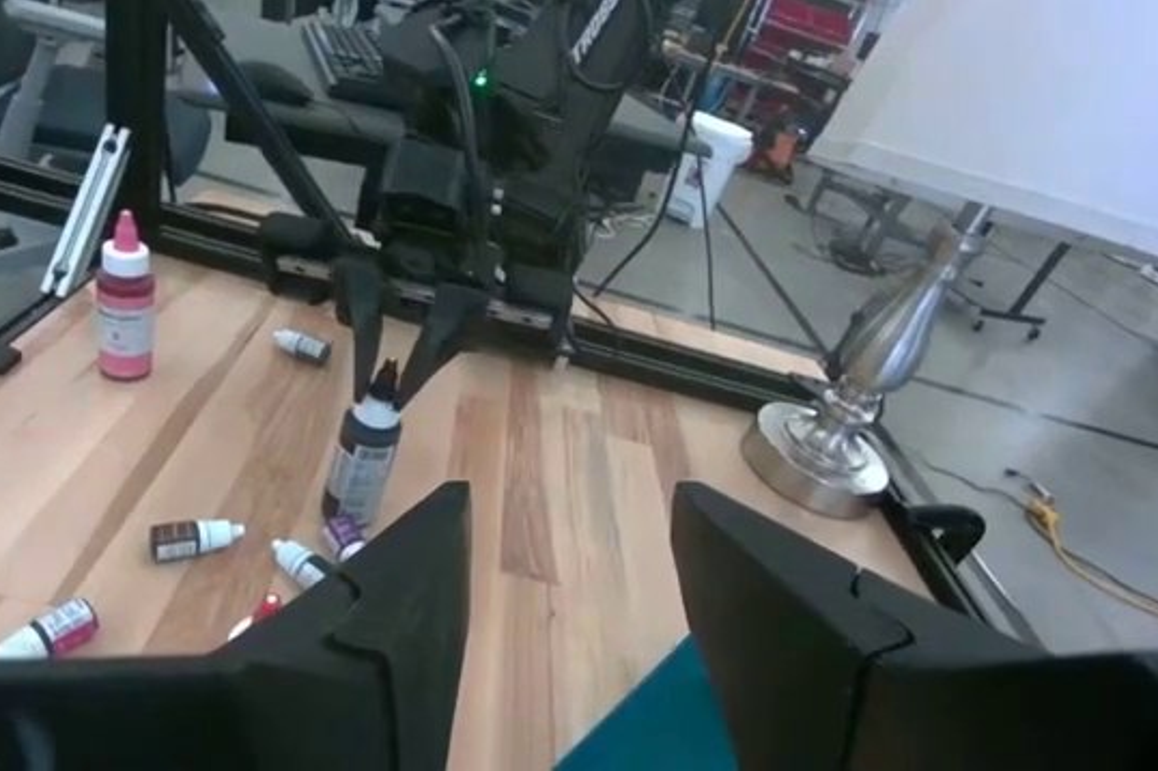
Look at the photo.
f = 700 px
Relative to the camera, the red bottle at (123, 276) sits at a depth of 450 mm.
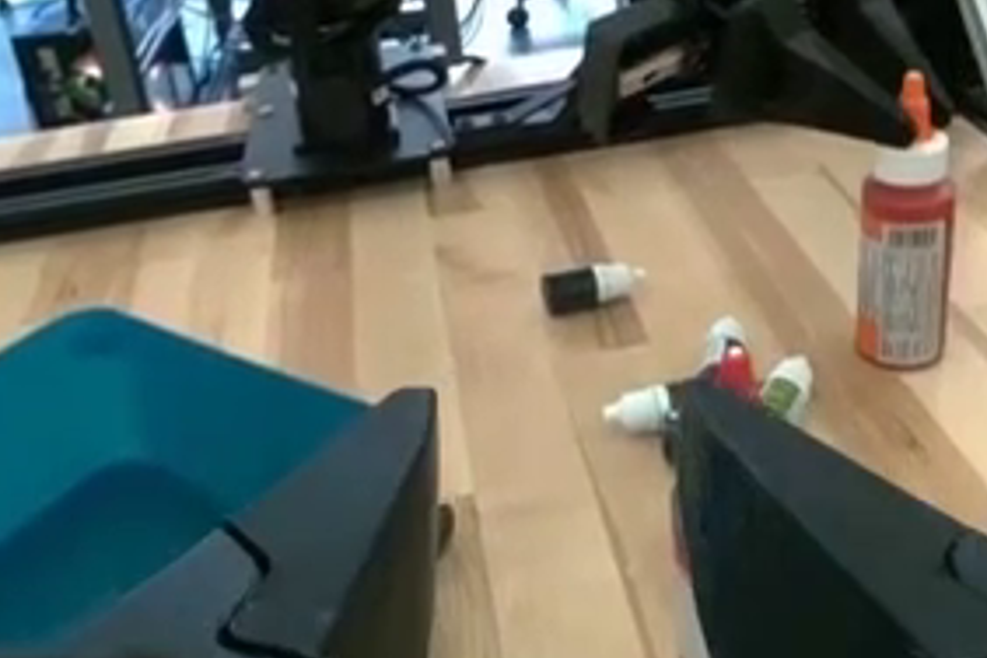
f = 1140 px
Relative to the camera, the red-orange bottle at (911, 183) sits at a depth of 423 mm.
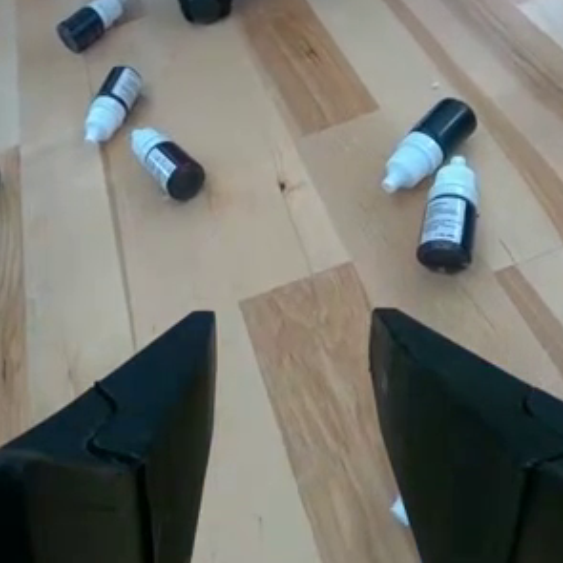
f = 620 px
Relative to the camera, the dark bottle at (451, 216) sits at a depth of 217 mm.
